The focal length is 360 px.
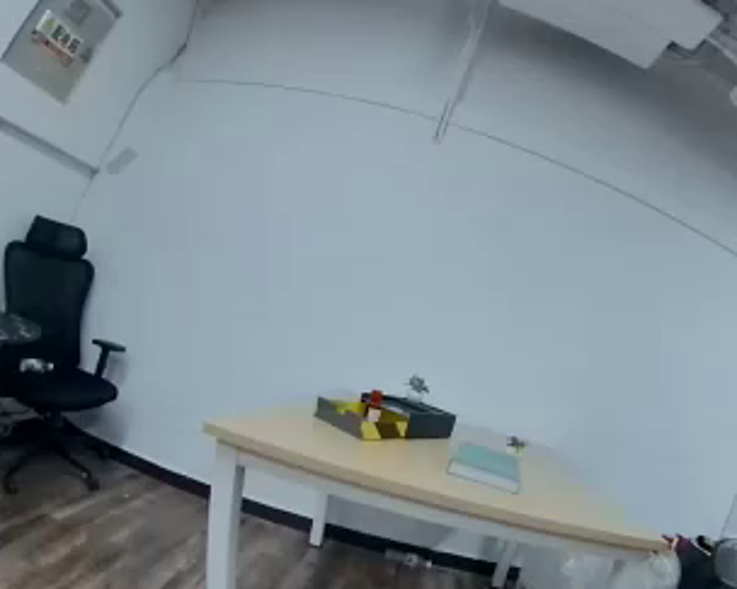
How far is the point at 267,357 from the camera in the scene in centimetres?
183.8

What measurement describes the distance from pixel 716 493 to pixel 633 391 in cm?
90.4

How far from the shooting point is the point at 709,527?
3.856ft

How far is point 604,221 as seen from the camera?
1651 mm

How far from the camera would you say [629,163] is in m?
1.690

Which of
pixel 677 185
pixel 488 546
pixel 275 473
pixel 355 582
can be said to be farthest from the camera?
pixel 677 185

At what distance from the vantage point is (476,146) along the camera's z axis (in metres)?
1.845

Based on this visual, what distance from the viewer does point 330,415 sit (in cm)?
95.7

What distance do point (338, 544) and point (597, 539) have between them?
1.464 meters

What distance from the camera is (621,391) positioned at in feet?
4.812

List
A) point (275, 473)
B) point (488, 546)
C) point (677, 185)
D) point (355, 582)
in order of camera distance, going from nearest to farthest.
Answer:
point (275, 473), point (355, 582), point (488, 546), point (677, 185)

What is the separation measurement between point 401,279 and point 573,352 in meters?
0.900

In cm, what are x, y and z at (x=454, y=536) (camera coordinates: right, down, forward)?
(35.6, 118.1, 151.2)

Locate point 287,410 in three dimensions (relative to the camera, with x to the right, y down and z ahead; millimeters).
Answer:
(-231, 303, 1007)

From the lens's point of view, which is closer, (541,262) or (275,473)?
(275,473)

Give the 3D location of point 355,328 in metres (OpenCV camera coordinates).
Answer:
(-0.064, 0.155, 1.779)

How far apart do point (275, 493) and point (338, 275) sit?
1.112 meters

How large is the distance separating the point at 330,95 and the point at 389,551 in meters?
2.369

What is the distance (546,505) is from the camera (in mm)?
621

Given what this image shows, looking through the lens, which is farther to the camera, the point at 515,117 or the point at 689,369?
the point at 515,117

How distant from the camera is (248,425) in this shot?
2.560 ft

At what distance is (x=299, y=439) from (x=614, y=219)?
1792 mm
